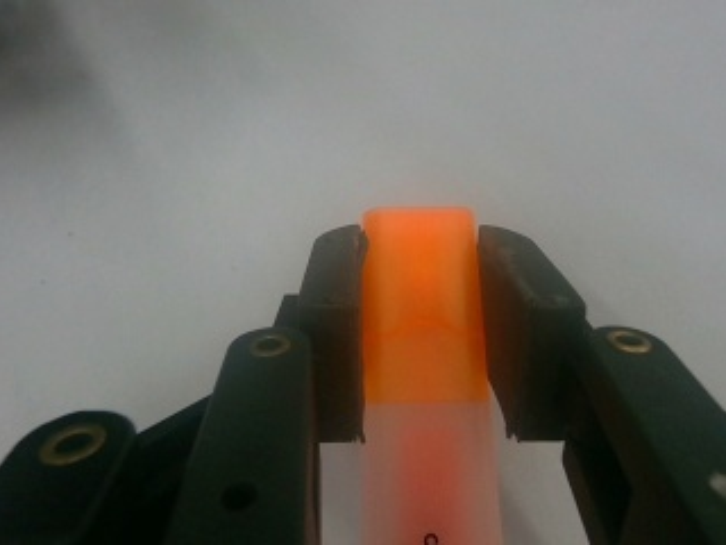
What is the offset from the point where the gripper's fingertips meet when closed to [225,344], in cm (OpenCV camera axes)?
(-5.0, 1.2, 1.9)

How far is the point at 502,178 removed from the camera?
0.147 meters

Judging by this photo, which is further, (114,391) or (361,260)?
(114,391)

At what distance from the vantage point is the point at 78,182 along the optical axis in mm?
159

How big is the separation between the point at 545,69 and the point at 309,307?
13.8cm

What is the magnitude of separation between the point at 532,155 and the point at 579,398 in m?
0.099

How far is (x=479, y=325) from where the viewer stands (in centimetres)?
8.7

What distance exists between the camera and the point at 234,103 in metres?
0.170

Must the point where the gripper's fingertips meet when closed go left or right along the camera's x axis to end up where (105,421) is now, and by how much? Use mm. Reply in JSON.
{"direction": "left", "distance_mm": 46}

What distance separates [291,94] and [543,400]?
0.442 feet

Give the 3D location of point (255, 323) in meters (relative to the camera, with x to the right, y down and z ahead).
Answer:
(-0.028, 0.014, 0.133)

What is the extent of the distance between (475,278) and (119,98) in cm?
14.8

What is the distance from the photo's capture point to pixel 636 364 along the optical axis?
0.065 metres

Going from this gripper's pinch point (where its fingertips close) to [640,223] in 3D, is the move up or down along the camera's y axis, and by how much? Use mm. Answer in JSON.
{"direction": "up", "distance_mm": 20}

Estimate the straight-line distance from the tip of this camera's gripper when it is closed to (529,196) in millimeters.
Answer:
56

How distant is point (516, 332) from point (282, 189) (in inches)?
3.79

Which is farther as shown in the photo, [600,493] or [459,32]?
[459,32]

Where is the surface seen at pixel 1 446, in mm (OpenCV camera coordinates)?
(-88, 42, 124)

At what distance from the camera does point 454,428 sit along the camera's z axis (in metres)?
0.079

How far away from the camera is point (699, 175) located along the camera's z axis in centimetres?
14.2

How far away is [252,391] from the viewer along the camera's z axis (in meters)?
0.063

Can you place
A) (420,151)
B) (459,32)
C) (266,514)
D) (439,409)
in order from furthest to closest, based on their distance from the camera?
(459,32), (420,151), (439,409), (266,514)

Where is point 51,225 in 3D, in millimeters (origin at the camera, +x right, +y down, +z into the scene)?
(-94, -14, 152)

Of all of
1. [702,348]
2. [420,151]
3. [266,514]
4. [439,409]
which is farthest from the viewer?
[420,151]

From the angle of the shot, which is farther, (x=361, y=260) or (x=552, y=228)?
(x=552, y=228)

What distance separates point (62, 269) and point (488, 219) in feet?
0.405

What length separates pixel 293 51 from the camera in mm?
180
